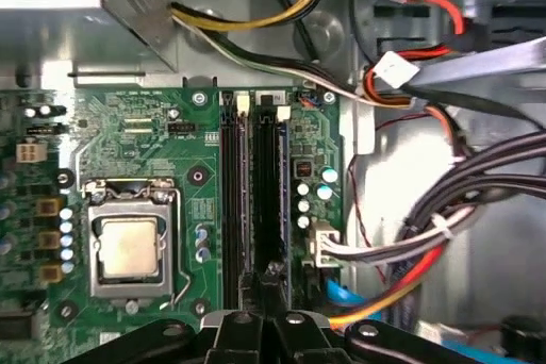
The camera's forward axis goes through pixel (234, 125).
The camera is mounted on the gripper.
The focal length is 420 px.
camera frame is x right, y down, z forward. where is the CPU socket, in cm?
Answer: [-5.7, 5.2, 23.1]
